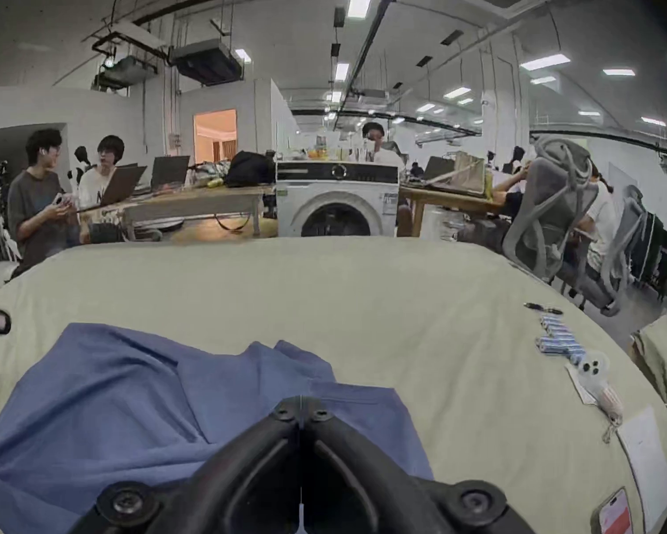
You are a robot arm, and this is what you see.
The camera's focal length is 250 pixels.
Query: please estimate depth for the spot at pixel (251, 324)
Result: 15in
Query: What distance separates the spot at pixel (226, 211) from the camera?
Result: 43in
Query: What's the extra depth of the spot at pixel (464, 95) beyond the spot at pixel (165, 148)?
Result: 42in
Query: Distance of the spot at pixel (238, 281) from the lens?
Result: 21in
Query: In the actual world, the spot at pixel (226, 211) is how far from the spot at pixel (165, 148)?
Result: 208in
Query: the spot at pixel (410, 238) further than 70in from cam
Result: no
